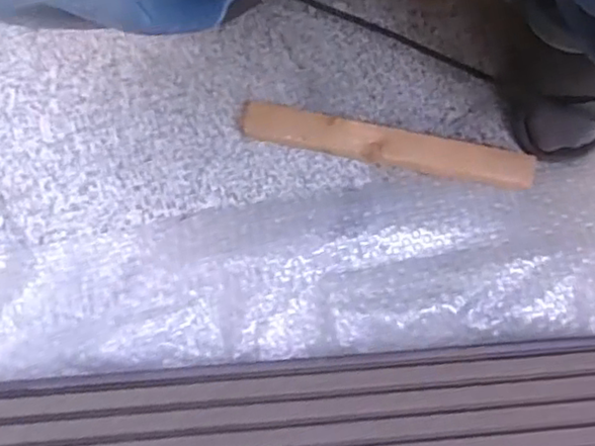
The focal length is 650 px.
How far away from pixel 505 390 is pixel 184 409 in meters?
0.26

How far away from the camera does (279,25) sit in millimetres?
647

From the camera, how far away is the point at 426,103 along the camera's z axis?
2.083 feet

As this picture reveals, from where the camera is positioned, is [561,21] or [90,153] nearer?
[561,21]

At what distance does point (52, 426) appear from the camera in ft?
1.80

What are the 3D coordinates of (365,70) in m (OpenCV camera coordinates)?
(0.070, -0.158, 0.639)

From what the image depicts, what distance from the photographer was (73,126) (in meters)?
0.62

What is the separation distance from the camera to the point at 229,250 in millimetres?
593

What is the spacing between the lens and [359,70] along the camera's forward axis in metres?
0.64

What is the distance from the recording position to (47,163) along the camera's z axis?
0.62 meters

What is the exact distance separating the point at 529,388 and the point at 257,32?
416 mm

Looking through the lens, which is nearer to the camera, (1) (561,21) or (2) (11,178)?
(1) (561,21)

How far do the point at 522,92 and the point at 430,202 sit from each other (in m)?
0.14

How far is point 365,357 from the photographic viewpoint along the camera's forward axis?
22.33 inches

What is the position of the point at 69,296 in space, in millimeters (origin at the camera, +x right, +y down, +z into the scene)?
(-193, 57, 591)

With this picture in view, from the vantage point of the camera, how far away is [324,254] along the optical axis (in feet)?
1.95

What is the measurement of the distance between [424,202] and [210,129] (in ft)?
0.71

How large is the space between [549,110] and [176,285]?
1.254 feet

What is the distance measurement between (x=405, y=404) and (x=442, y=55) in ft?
1.03

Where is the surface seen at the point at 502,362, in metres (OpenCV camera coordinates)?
(0.174, 0.113, 0.562)
